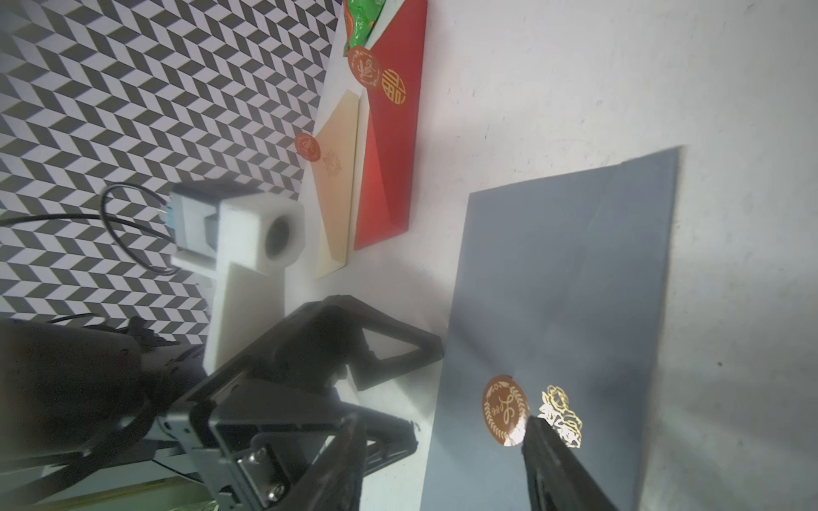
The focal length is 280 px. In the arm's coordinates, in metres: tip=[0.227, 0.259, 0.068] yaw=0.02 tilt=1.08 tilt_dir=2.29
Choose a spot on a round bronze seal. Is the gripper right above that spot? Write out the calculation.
Round bronze seal: at (504, 400)
Spot straight below the gripper: (528, 410)
Error right in the picture ≈ -0.013 m
Error up in the picture ≈ 0.002 m
Picture right, in the arm's axes = (cos(yaw), sin(yaw)) = (cos(0.02), sin(0.02)) = (1.000, 0.020)
Picture up, in the arm's axes = (-sin(yaw), cos(yaw)) = (-0.020, 1.000)
Move = error right × picture right + error up × picture up = -0.013 × (1.000, 0.020) + 0.002 × (-0.020, 1.000) = (-0.013, 0.002) m
Target = tip + move = (0.227, 0.259) + (-0.013, 0.002) = (0.214, 0.261) m
Distance to move = √((-0.013)² + 0.002²) = 0.013 m
Lined up (within 0.02 m)? 0.013 < 0.02, so yes
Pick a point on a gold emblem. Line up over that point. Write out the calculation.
Gold emblem: at (558, 414)
Spot straight below the gripper: (528, 410)
Error right in the picture ≈ 0.014 m
Error up in the picture ≈ 0.001 m
Picture right, in the arm's axes = (cos(yaw), sin(yaw)) = (cos(0.02), sin(0.02)) = (1.000, 0.020)
Picture up, in the arm's axes = (-sin(yaw), cos(yaw)) = (-0.020, 1.000)
Move = error right × picture right + error up × picture up = 0.014 × (1.000, 0.020) + 0.001 × (-0.020, 1.000) = (0.014, 0.001) m
Target = tip + move = (0.227, 0.259) + (0.014, 0.001) = (0.241, 0.260) m
Distance to move = √(0.014² + 0.001²) = 0.014 m
Lined up before moving (within 0.02 m)? 0.014 < 0.02, so yes
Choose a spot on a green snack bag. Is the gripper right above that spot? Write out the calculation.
Green snack bag: at (362, 24)
Spot straight below the gripper: (528, 410)
Error right in the picture ≈ -0.186 m
Error up in the picture ≈ 0.402 m
Picture right, in the arm's axes = (cos(yaw), sin(yaw)) = (cos(0.02), sin(0.02)) = (1.000, 0.020)
Picture up, in the arm's axes = (-sin(yaw), cos(yaw)) = (-0.020, 1.000)
Move = error right × picture right + error up × picture up = -0.186 × (1.000, 0.020) + 0.402 × (-0.020, 1.000) = (-0.194, 0.398) m
Target = tip + move = (0.227, 0.259) + (-0.194, 0.398) = (0.033, 0.657) m
Distance to move = √((-0.194)² + 0.398²) = 0.443 m
Lined up (within 0.02 m)? 0.443 ≥ 0.02, so no
